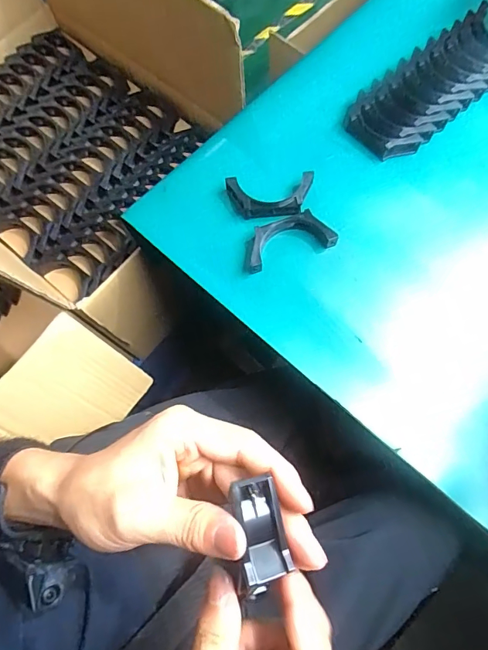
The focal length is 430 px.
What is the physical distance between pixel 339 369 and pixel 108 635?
301mm

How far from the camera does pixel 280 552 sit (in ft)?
0.64

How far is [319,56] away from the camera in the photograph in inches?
20.66

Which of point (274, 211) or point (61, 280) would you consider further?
point (61, 280)

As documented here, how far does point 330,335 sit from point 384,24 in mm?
409

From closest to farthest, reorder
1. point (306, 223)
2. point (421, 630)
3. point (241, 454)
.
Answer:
point (241, 454)
point (306, 223)
point (421, 630)

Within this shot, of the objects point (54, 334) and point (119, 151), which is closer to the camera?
point (54, 334)

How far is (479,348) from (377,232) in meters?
0.16

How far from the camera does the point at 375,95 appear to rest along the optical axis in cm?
48.9

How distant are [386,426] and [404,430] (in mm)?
18

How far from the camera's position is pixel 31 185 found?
601 millimetres

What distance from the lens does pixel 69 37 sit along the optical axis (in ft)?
2.22

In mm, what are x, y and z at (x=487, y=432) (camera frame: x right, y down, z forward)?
(230, 101, 393)

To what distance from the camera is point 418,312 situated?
43.2 centimetres

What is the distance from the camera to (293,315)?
1.449 ft

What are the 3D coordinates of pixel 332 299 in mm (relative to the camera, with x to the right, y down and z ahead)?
(93, -26, 443)

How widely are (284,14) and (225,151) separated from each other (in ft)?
4.32

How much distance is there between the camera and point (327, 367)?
0.42 metres

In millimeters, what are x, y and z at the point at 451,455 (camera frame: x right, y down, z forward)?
(193, 122, 389)

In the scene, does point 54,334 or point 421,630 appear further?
point 421,630

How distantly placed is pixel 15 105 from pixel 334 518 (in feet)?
2.26

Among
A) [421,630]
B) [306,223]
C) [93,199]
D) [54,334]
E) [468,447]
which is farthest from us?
[421,630]

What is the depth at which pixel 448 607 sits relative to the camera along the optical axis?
76.9 cm
